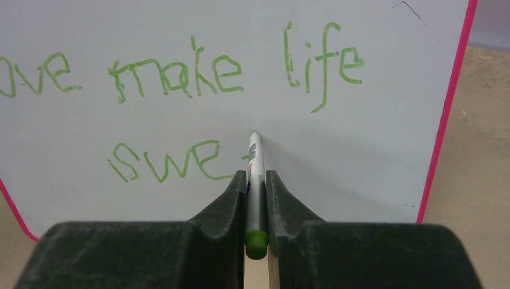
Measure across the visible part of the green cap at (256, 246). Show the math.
Real size ≈ 1.0 cm
Edges: (256, 230), (256, 259)
Size in the image = 259 - 230 = 29 px
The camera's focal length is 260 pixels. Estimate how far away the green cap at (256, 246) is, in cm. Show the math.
Distance from the camera = focal length · real size / size in the image = 260 · 1.0 / 29 = 9.0 cm
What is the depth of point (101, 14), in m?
0.191
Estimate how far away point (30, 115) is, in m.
0.224
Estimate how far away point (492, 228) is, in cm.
28.7
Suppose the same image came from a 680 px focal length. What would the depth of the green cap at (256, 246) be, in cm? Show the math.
Distance from the camera = focal length · real size / size in the image = 680 · 1.0 / 29 = 23.4 cm
